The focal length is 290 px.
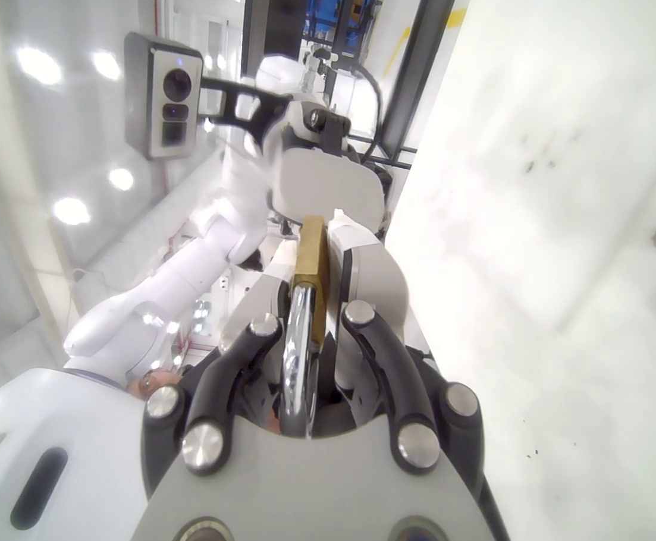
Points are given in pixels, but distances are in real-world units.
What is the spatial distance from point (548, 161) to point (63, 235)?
15.572ft

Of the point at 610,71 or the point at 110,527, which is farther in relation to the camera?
the point at 110,527

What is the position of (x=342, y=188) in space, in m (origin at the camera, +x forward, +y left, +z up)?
(0.152, -0.008, 0.045)

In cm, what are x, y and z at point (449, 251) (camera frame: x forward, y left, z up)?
(38.3, -16.3, 2.6)

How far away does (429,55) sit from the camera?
3.234 feet

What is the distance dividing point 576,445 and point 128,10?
18.133 feet

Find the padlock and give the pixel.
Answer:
[313,247]

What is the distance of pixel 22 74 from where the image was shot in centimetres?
236.5

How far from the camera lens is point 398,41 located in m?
2.973

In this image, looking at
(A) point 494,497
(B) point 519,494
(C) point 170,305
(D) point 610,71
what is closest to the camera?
(D) point 610,71

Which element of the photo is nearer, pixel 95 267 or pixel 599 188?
pixel 599 188

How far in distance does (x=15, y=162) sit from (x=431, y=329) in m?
4.030

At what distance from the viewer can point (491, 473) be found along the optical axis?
10.31 inches

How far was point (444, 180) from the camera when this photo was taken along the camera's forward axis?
1.372 ft

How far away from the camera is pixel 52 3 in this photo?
236.7 cm

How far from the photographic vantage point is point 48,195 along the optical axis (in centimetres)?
302.5

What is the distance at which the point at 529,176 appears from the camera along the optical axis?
26.3cm

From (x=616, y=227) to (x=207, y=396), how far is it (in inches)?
10.17
